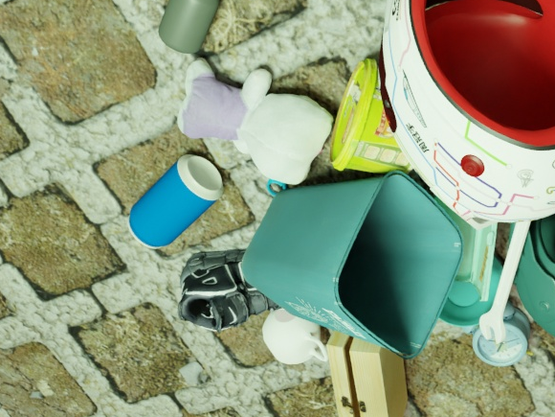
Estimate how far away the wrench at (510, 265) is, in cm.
113.8
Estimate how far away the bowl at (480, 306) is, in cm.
127.7
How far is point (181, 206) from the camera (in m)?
1.238
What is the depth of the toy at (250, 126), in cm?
118.0
